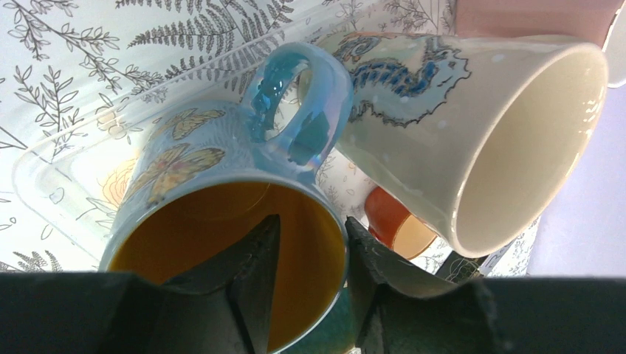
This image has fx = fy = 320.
Please determine whether the spot at x=159, y=242 is closer to the camera than the cream dragon mug at x=472, y=125. Write 1 for yes and 0 for no.
0

Find the distance between the cream dragon mug at x=472, y=125 and the blue butterfly mug at x=199, y=155.
9.5 cm.

The spot at x=437, y=112 is how far from the spot at x=117, y=36?
15.6 cm.

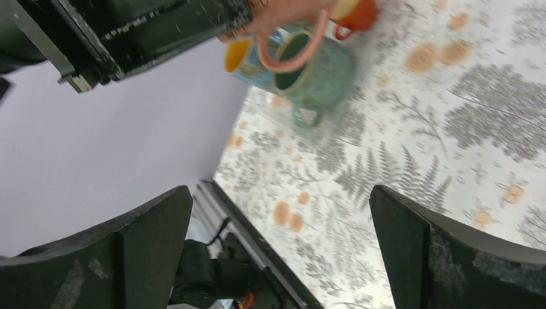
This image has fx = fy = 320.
Please determine whether the spot at x=544, y=217 is closer to the camera than the green mug at x=313, y=64. Write 1 for yes and 0 for no.
1

Find the distance between the green mug at x=313, y=64 and the spot at x=193, y=20.
26.2 cm.

The spot at x=256, y=251 is how far from the spot at x=115, y=257?
47.7 cm.

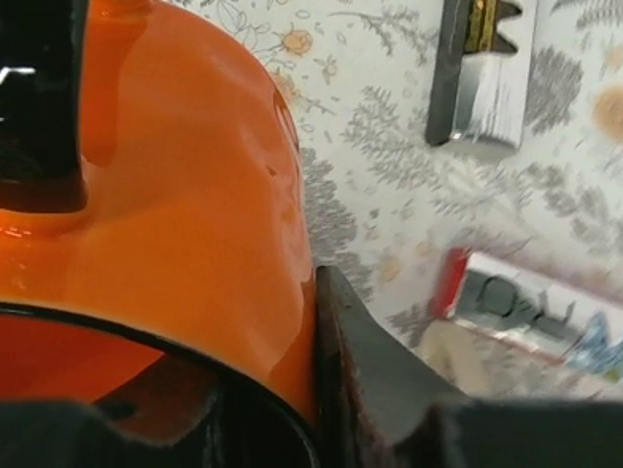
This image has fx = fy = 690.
Please determine whether the spot at x=302, y=282 is closer to the camera than the spot at x=448, y=0. Write 1 for yes and 0 for no.
1

Find the distance between the spot at x=161, y=53 and the black handle at x=13, y=45.
5.5 cm.

The spot at x=296, y=253 is how far from the spot at x=448, y=0?
40.3 cm.

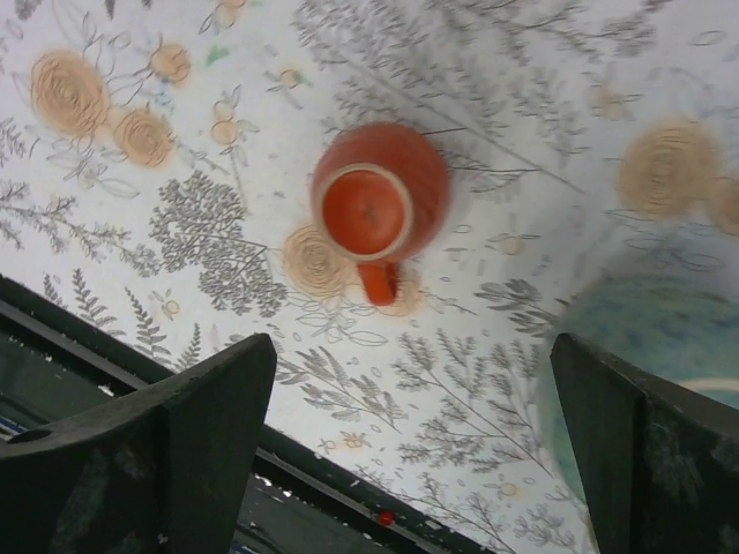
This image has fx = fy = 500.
Please determine whether the orange mug at x=380, y=208 is closer to the camera than the spot at x=266, y=350. Write 1 for yes and 0 for no.
0

Find the distance between the orange mug at x=380, y=208 and the spot at x=49, y=354.
24.1 cm.

The spot at x=535, y=49 is how far from the spot at x=266, y=350?
17.4 cm.

